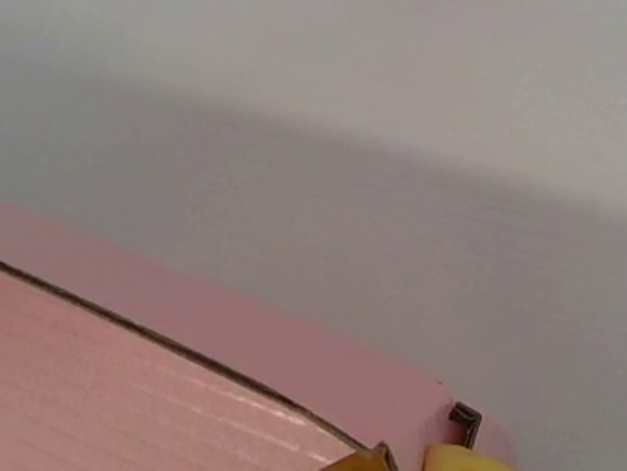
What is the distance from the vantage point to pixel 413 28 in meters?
0.256

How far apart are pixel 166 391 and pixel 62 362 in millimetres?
20

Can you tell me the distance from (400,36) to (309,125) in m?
0.047

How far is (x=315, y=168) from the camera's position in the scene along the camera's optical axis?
0.246 m

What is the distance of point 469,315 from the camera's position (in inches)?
8.38

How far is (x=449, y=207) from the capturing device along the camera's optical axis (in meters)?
0.227

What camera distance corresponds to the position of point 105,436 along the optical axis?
0.420 ft

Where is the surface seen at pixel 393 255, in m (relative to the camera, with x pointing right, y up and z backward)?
(0.025, -0.006, -0.227)

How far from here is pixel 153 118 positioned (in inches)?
10.70

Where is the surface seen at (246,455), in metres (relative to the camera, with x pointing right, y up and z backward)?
(-0.010, -0.035, -0.121)

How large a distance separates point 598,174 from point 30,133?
8.10 inches

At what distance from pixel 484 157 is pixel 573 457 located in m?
0.095

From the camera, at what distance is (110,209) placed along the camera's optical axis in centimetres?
26.2

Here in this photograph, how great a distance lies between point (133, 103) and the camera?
27.7cm

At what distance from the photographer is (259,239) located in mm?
242

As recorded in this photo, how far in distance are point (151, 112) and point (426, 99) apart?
10.1 cm

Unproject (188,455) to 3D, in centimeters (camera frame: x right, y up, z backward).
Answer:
(-2.0, -3.6, -12.4)

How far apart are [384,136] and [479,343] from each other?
77mm
